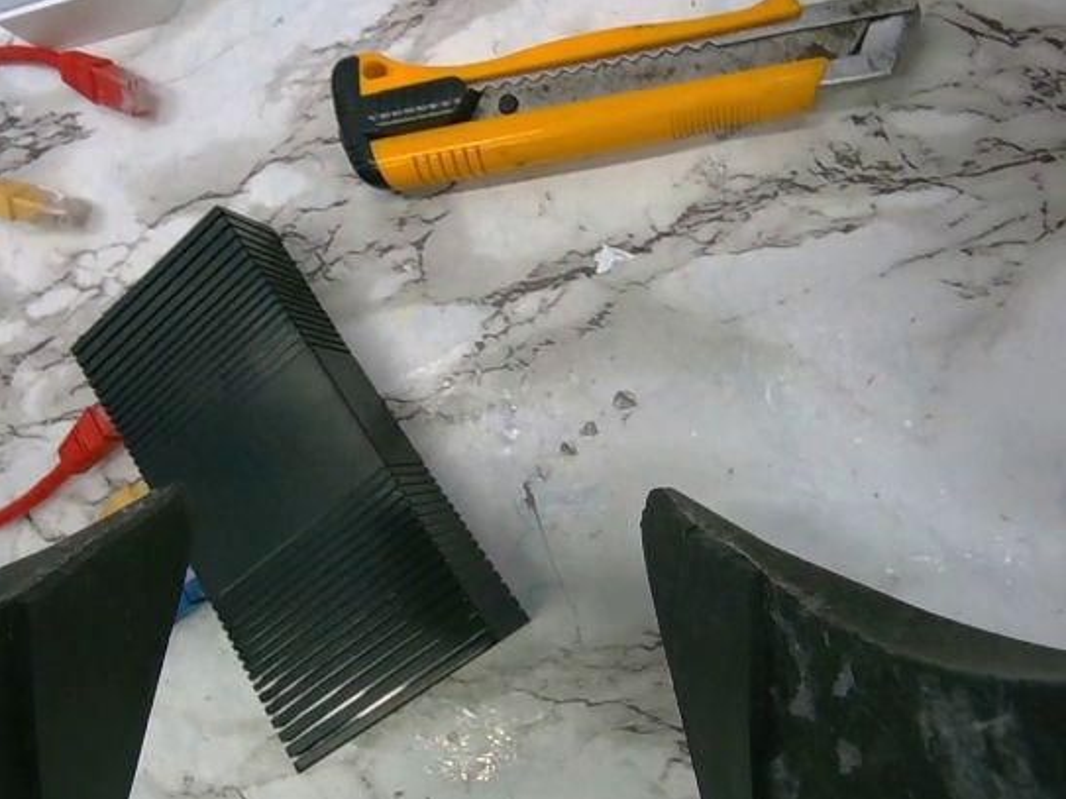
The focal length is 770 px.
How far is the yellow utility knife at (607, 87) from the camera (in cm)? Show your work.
Real span ≈ 13.9 cm
Opposite edges: (340, 128), (904, 42)
Apparent span = √((904 − 340)² + (128 − 42)²) = 571 px
Depth = focal length × real span ÷ apparent span = 770 × 13.9 ÷ 571 = 18.7 cm
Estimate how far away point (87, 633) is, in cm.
10.7
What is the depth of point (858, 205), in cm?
18.1
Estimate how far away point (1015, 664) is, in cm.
6.5
